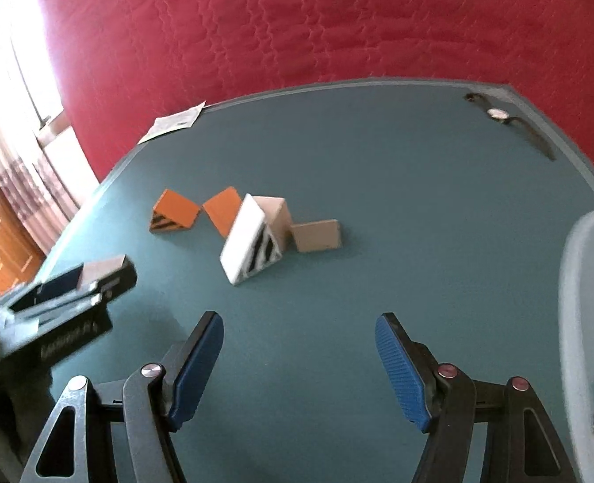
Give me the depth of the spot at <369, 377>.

It's 0.127 meters away.

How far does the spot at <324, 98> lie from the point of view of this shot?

Roughly 0.392 meters from the viewpoint.

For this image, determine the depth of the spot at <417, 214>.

Somewhere near 0.194 meters.

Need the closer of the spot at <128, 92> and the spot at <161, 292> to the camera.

Should be the spot at <161, 292>.

